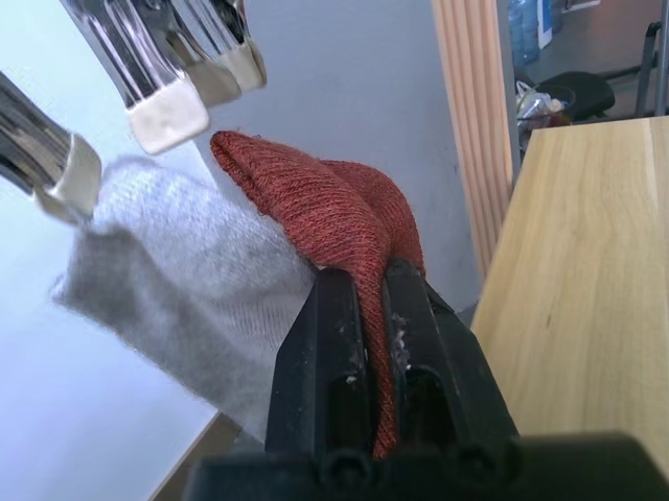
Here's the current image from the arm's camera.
I'm wondering how far pixel x=346, y=169 is from pixel x=581, y=406. [inches]
6.7

what is distance of pixel x=320, y=204 to the camera
[inches]
3.5

Under 2 in from the camera, pixel x=346, y=169?
No

I'd like to know the distance between pixel x=320, y=204 and pixel x=326, y=243. [inches]
0.4

